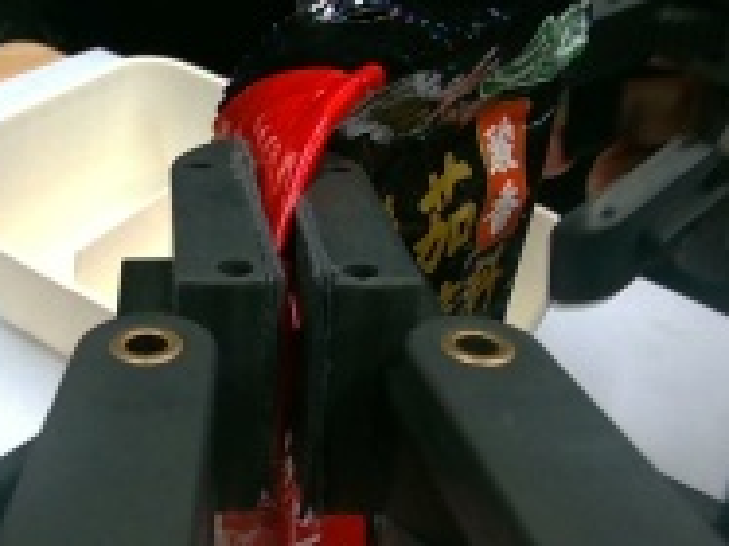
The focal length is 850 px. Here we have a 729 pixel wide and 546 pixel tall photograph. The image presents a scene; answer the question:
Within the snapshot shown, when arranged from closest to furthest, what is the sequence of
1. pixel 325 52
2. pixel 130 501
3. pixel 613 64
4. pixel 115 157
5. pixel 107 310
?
pixel 130 501 < pixel 325 52 < pixel 613 64 < pixel 107 310 < pixel 115 157

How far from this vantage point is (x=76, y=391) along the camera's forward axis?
0.225ft

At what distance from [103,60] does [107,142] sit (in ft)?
0.806

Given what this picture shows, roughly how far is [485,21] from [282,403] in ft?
0.241

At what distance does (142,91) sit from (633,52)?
0.264 meters

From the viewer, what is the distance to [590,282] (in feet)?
0.621

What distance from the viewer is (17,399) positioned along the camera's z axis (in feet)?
1.104

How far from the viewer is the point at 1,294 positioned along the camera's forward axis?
1.148ft

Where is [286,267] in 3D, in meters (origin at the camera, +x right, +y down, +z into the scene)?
(-0.009, -0.001, 0.097)

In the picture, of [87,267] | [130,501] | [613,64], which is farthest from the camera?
[87,267]

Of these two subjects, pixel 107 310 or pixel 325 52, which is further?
pixel 107 310

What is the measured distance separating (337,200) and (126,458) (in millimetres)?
48

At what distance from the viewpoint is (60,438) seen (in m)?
0.063

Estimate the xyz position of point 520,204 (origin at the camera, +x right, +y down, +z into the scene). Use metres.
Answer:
(0.026, -0.012, 0.156)

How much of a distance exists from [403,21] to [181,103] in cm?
32.5

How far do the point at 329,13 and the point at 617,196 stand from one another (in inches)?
3.21

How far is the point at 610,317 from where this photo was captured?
1.664 feet

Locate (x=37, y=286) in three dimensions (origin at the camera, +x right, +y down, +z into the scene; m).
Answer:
(-0.136, 0.006, 0.335)

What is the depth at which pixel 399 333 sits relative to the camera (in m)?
0.085

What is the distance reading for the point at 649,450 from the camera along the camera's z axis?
425mm

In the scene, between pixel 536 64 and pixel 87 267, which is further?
pixel 87 267

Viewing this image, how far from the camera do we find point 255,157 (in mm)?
115

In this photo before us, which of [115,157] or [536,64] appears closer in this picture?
[536,64]
